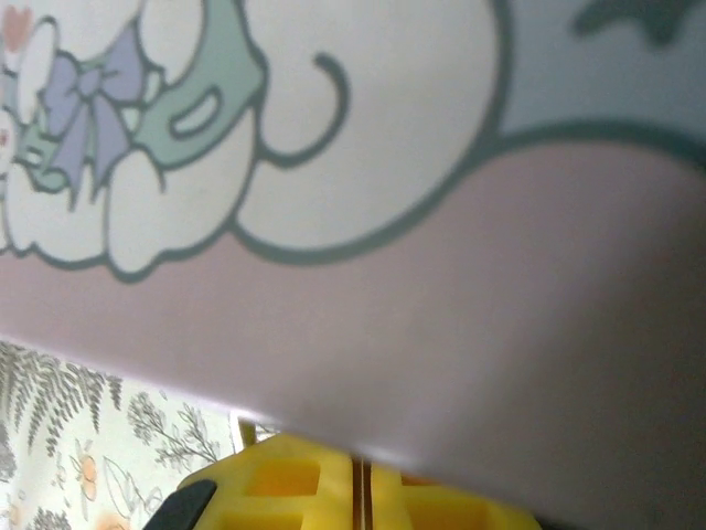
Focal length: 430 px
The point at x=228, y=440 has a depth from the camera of 135 millimeters.
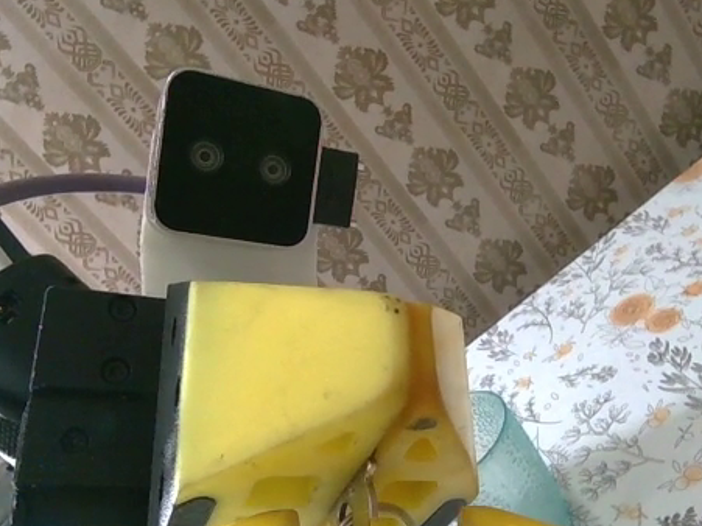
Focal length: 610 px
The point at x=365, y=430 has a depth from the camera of 79 millimeters.
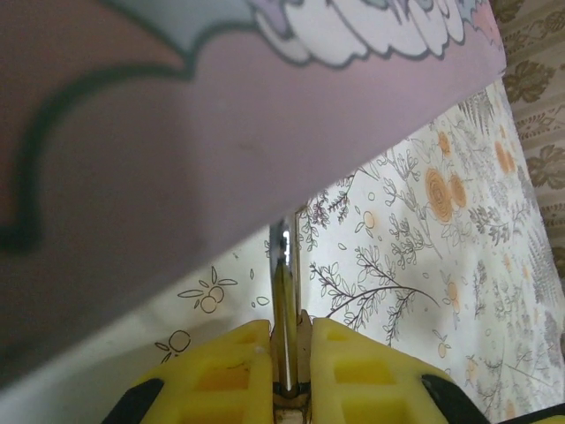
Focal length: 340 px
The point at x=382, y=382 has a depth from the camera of 71 millimeters.
